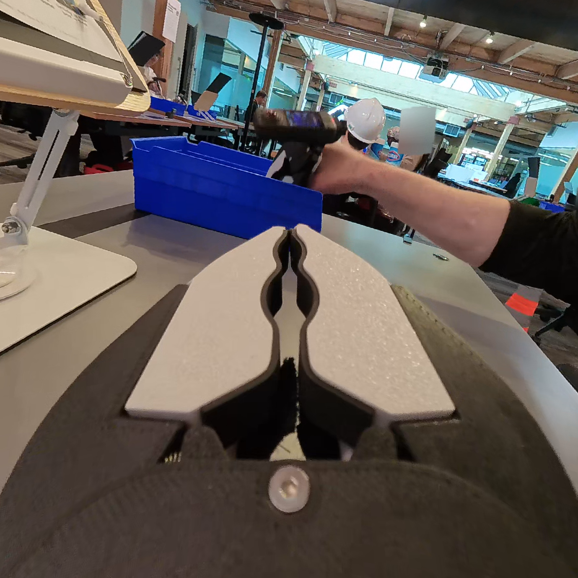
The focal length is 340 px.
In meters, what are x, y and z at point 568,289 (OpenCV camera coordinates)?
(0.379, -0.003, 0.459)

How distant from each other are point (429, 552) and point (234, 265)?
0.253 feet

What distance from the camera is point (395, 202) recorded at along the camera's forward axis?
1.601 ft

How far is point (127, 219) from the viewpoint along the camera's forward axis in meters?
0.47

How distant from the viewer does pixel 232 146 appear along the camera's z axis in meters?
4.43

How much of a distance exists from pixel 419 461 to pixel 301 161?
46.6 centimetres

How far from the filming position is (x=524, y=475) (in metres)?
0.06

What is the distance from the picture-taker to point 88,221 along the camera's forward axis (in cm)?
43.0

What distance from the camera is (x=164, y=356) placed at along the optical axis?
0.08 meters

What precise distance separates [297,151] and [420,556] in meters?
0.49

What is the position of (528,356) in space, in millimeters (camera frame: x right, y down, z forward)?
(286, 77, 414)

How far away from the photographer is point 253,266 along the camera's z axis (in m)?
0.10

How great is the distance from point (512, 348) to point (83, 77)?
0.51 metres

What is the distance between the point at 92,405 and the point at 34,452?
0.01 meters

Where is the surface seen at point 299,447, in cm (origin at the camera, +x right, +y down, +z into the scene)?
(0.7, 9.7, 22.2)

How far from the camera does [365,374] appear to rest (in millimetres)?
72

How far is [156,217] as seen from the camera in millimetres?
500
